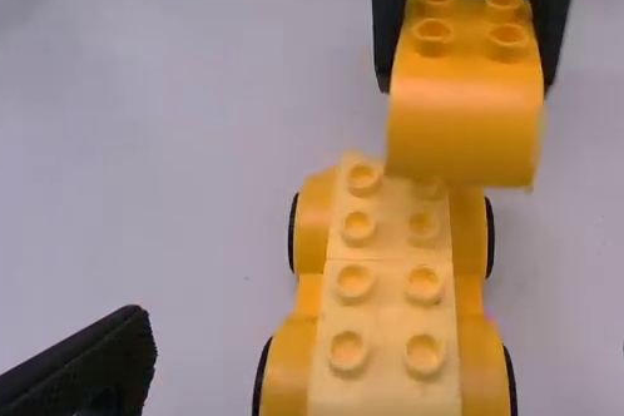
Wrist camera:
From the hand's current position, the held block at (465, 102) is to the right.
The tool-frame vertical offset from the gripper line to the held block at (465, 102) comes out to 4 centimeters up.
